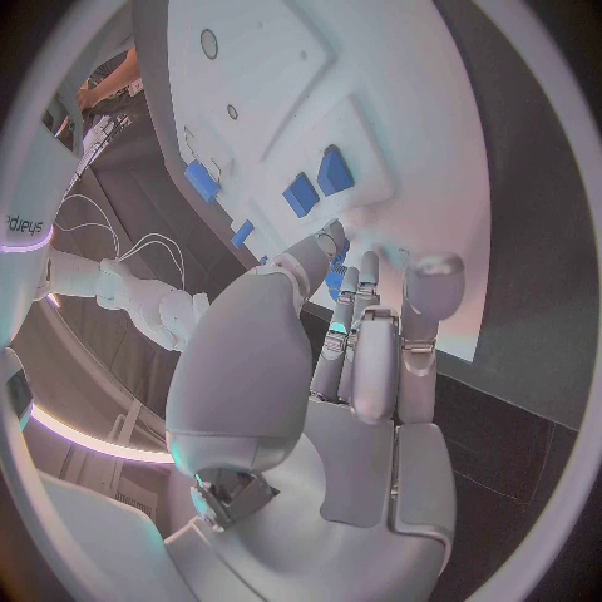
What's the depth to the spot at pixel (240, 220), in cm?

28.6 centimeters

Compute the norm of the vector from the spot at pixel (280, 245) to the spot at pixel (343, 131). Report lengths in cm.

17.5 centimeters

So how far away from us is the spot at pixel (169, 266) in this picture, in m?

1.001 meters

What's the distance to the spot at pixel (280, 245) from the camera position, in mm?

239 millimeters

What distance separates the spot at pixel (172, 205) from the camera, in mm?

971 millimeters

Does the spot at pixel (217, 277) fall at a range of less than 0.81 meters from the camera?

nope

